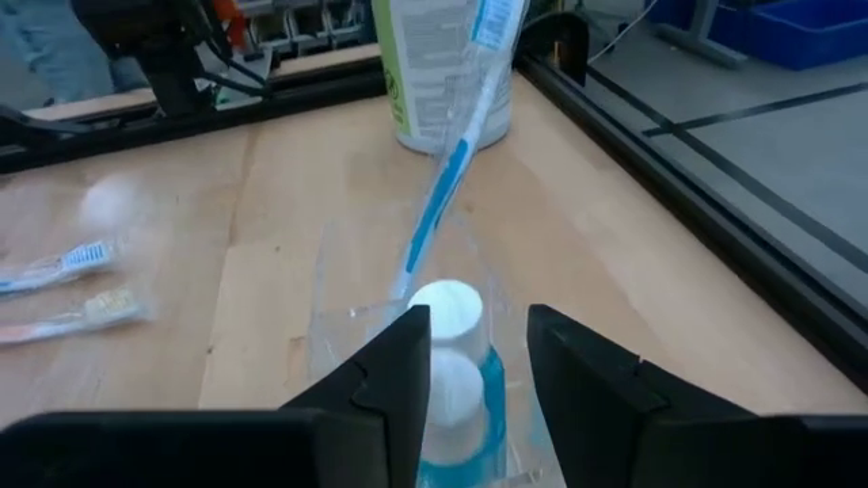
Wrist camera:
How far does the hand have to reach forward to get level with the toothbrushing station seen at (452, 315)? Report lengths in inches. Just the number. 0.4
